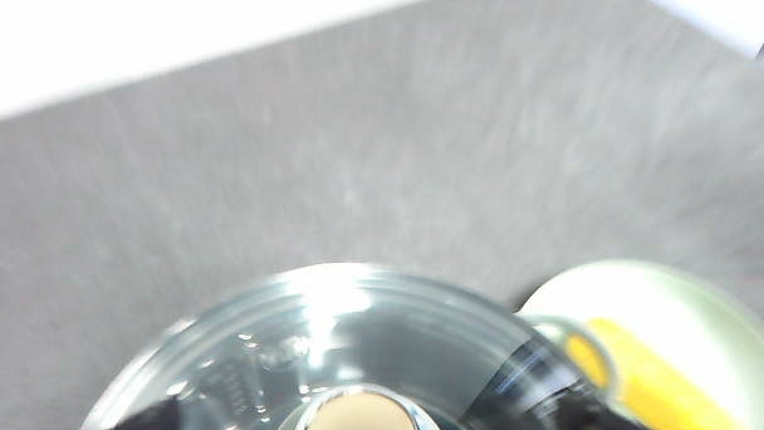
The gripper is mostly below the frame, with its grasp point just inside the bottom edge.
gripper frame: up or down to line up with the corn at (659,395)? Down.
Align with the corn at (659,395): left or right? Right.
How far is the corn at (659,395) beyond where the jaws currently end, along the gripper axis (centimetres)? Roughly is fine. 23 centimetres.
